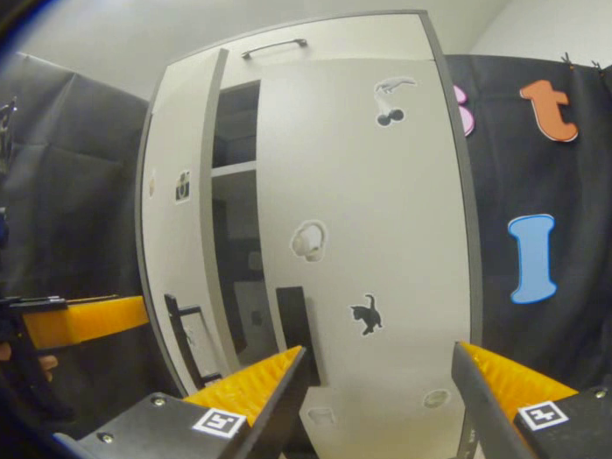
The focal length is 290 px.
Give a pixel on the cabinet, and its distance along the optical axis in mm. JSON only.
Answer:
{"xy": [356, 262], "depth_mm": 337}

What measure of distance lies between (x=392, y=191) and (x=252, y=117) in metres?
0.410

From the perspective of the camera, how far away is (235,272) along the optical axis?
713 mm

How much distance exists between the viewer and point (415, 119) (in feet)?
1.062

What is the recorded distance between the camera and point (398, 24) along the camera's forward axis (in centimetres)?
34.7

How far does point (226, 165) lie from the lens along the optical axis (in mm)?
713

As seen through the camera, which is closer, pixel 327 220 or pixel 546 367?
pixel 327 220

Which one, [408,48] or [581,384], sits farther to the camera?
[581,384]

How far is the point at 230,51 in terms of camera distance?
16.85 inches

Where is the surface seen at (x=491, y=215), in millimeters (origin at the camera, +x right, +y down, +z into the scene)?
(543, -52, 693)

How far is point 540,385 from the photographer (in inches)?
2.56

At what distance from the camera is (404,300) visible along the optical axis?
32.1cm

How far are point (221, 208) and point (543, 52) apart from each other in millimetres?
1530

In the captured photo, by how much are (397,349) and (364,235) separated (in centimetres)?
17.8

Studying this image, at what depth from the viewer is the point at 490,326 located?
2.304 ft

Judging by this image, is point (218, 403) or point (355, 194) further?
point (355, 194)

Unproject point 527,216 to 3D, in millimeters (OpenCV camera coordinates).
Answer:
(643, -47, 633)

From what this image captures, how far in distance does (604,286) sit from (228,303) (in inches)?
45.10
